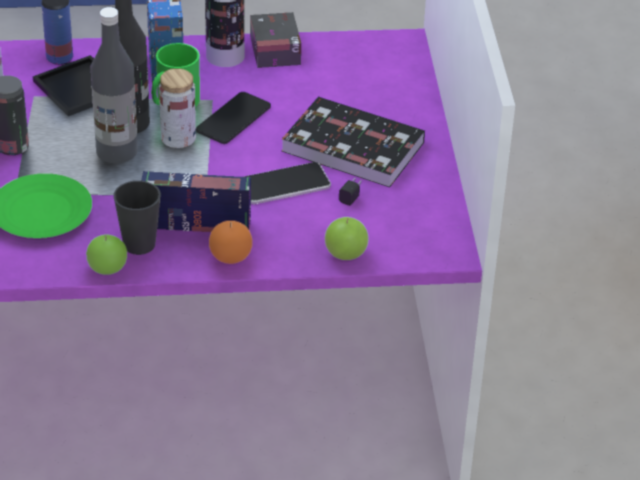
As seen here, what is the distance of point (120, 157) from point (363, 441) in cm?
78.1

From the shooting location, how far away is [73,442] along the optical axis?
3.59 meters

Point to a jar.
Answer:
(177,108)

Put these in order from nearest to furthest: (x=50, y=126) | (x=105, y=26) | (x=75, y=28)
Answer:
(x=105, y=26) → (x=50, y=126) → (x=75, y=28)

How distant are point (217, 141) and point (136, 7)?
1.51m

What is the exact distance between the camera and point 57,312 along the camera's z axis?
152.49 inches

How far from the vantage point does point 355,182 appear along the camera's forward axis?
3.22 metres

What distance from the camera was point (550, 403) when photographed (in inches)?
145.99

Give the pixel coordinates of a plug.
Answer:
[349, 192]

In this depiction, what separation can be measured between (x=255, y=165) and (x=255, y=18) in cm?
40.2

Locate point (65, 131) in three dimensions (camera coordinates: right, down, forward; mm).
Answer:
(-471, -201, 3362)

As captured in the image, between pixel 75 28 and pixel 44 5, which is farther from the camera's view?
pixel 75 28

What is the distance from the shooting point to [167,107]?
3.27 m

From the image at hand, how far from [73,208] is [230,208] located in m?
0.29

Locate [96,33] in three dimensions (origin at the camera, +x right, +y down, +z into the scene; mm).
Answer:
(-575, -531, 4671)

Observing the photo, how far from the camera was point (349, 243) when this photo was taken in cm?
306.5

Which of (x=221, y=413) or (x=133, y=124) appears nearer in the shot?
(x=133, y=124)

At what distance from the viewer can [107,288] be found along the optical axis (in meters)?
3.05

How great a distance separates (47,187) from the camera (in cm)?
322.4
